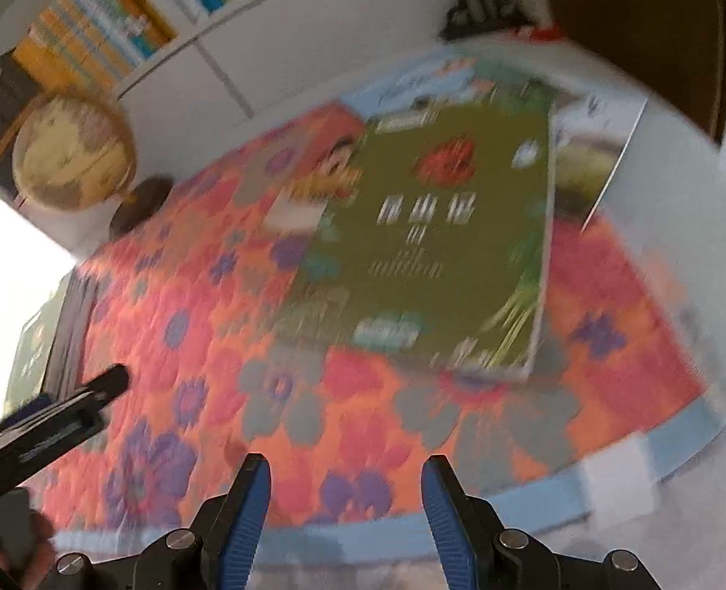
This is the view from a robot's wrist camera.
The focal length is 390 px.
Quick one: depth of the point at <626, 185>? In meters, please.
0.223
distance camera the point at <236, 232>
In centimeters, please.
35.3
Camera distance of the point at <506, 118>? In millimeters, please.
259
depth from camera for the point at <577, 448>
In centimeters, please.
14.8
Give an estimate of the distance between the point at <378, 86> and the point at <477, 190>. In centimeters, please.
23.8
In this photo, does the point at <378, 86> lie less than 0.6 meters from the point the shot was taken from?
Yes
